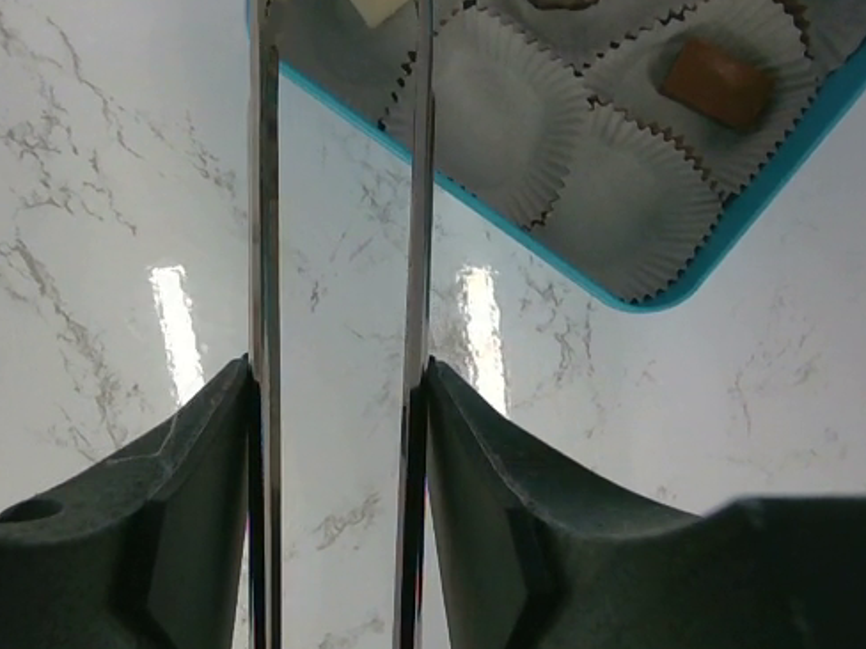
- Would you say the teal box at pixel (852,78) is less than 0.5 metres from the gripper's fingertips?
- yes
